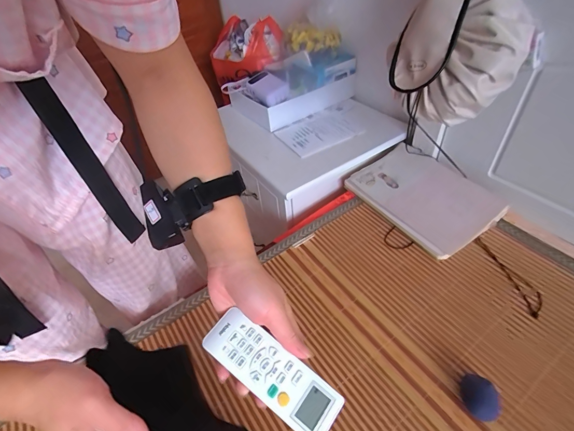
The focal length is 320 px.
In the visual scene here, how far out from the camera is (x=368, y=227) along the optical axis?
63.3cm

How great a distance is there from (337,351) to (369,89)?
26.28 inches

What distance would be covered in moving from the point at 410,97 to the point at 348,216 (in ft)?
0.799

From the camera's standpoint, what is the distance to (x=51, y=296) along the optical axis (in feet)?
1.461

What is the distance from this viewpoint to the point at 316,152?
0.723 meters

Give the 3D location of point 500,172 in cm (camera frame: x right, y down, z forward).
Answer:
(39.3, -7.8, 60.0)

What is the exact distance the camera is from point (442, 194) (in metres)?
0.635

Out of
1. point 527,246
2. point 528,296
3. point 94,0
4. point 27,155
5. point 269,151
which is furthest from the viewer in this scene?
point 269,151

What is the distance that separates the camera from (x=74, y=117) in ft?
1.241

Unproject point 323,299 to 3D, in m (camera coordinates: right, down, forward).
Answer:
(0.060, 0.140, 0.529)

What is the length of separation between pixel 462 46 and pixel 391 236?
1.056ft

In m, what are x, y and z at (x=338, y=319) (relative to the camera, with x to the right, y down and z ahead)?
(0.080, 0.164, 0.503)

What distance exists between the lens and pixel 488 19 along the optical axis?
451mm

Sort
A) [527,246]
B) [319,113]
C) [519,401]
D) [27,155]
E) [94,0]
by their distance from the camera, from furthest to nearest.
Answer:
[319,113]
[527,246]
[519,401]
[27,155]
[94,0]

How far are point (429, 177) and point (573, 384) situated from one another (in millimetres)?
396

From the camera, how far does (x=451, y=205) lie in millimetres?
617

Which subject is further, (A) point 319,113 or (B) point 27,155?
(A) point 319,113

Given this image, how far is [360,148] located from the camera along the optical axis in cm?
71.2

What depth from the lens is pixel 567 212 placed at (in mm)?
546

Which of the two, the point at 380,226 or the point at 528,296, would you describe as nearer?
the point at 528,296

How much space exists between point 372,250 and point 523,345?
255 mm

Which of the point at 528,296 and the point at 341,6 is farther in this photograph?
the point at 341,6

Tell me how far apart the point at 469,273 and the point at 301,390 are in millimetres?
390
